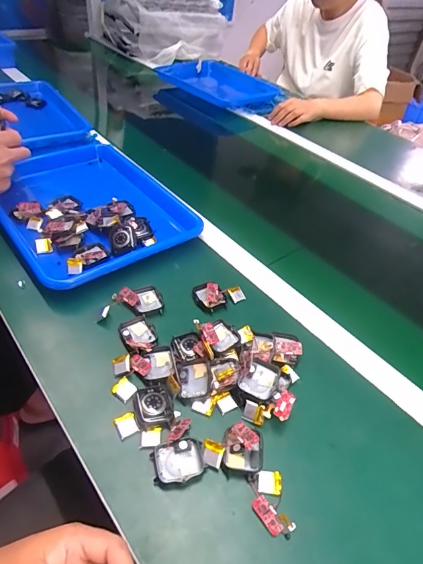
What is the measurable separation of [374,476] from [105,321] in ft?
1.084

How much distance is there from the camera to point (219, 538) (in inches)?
12.36

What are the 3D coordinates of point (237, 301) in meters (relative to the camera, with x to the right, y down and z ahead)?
(0.034, 0.026, 0.501)

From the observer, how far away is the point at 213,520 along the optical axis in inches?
12.71

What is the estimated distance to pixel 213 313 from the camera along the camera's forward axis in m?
0.481

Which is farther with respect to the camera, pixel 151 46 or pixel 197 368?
pixel 151 46

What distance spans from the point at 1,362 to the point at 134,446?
413mm

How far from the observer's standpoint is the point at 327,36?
1148 mm

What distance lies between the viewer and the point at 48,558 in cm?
27.1

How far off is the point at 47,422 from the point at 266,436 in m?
0.881

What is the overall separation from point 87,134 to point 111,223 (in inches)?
13.53

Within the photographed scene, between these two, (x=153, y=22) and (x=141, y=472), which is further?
(x=153, y=22)

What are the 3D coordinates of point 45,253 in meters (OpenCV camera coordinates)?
(-0.231, -0.040, 0.525)

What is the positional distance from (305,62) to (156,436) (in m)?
1.273

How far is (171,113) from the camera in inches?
55.55

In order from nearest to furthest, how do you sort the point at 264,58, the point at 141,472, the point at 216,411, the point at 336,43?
the point at 141,472
the point at 216,411
the point at 336,43
the point at 264,58

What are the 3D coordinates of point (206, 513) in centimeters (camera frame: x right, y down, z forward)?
(-0.4, 20.1, 32.6)

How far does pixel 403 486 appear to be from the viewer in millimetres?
355

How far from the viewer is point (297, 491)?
34.4cm

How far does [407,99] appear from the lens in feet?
7.536

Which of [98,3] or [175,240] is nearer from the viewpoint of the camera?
[175,240]

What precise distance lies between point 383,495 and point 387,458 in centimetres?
3.8

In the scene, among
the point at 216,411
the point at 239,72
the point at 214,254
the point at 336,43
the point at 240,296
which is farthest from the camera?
the point at 239,72
